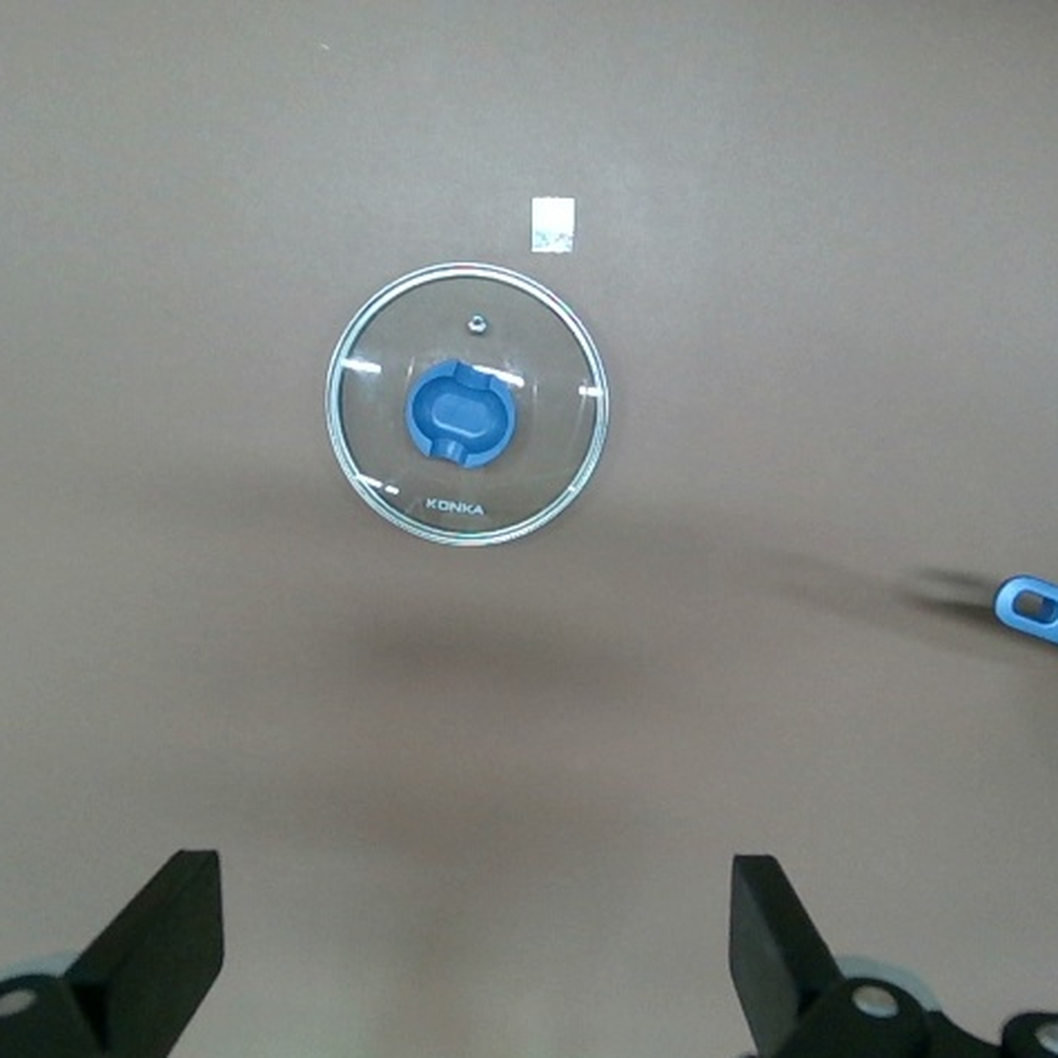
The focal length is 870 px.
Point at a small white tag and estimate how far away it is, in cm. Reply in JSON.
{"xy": [553, 221], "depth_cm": 50.4}
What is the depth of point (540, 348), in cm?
51.8
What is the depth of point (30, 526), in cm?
54.2
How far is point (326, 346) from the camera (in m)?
0.518
